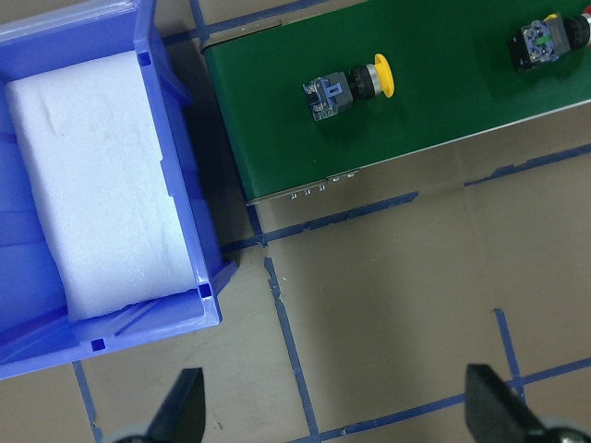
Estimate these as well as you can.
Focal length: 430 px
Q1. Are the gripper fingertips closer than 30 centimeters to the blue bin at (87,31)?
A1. No

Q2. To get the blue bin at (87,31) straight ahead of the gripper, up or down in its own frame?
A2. Up

